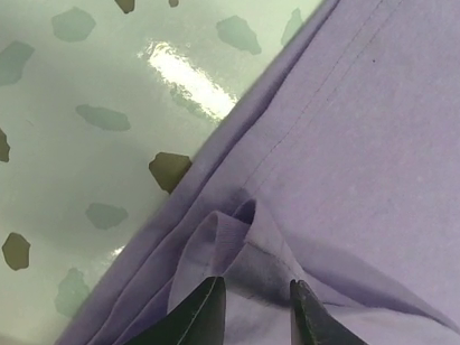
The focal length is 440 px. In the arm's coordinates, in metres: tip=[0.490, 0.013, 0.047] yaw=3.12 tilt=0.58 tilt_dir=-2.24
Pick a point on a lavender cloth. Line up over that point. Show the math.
Lavender cloth: at (435, 155)
Going straight down, the gripper lands at: (237, 258)
Offset right in the picture ≈ 0.099 m
Offset up in the picture ≈ 0.029 m
Picture right, in the arm's axes = (cos(yaw), sin(yaw)) = (cos(3.12), sin(3.12)) = (-1.000, 0.022)
Picture up, in the arm's axes = (-sin(yaw), cos(yaw)) = (-0.022, -1.000)
Move = offset right * picture right + offset up * picture up = 0.099 * (-1.000, 0.022) + 0.029 * (-0.022, -1.000) = (-0.100, -0.027) m
Target = tip + move = (0.490, 0.013) + (-0.100, -0.027) = (0.390, -0.014) m
Distance to move = sqrt((-0.100)^2 + (-0.027)^2) = 0.104 m
Already lined up (within 0.02 m)? 0.104 >= 0.02, so no
